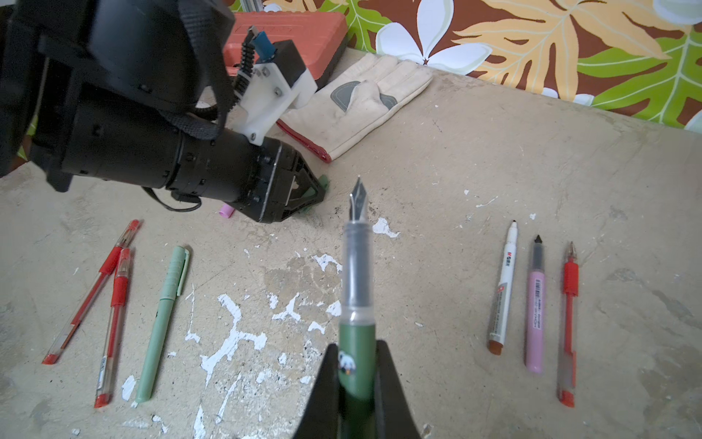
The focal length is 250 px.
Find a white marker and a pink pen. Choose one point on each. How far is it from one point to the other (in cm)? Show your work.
White marker: pixel (498, 331), depth: about 20.5 cm
Pink pen: pixel (537, 279), depth: about 22.4 cm
Offset in the image plane: about 5.9 cm
Depth offset = 22.4 - 20.5 = 1.9 cm
Straight-line distance = sqrt(offset in the image plane^2 + depth offset^2) = sqrt(5.9^2 + 1.9^2) = 6.2 cm
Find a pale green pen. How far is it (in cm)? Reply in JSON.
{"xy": [172, 288], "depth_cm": 25.1}
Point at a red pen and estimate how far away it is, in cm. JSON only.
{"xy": [106, 378], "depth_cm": 21.7}
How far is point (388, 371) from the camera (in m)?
0.078
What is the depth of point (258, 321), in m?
0.236
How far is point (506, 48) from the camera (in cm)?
40.2
